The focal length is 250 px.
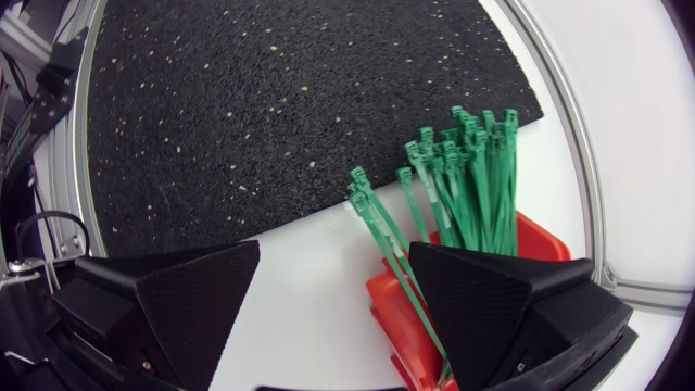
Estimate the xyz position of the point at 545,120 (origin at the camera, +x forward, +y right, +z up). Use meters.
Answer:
(0.273, 0.323, 0.098)

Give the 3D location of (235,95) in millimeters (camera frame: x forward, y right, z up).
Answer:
(209, -97, 83)

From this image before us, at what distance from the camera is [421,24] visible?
0.242 meters

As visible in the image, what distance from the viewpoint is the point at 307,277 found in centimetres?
21.5

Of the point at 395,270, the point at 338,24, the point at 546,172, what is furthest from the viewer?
the point at 546,172

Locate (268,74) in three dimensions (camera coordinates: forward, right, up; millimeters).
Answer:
(215, -66, 104)

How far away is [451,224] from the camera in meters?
0.156

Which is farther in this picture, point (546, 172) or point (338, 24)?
point (546, 172)

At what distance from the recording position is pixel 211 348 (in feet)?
0.196

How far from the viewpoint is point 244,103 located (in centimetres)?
21.0

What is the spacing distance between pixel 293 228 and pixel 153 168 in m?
0.154

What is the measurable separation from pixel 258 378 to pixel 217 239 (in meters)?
0.165

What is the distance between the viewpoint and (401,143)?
0.225m

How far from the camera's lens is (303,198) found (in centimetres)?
21.0

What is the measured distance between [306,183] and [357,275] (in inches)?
3.89

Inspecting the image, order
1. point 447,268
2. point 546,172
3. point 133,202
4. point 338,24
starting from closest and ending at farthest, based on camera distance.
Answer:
1. point 447,268
2. point 133,202
3. point 338,24
4. point 546,172

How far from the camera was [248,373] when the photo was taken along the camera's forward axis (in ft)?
0.646

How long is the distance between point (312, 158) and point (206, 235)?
0.390 feet

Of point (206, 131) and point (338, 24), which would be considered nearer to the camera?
point (206, 131)

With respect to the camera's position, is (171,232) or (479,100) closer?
(171,232)

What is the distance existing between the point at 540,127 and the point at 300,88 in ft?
1.115

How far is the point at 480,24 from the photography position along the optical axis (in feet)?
0.843

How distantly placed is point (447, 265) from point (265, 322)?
0.201 metres
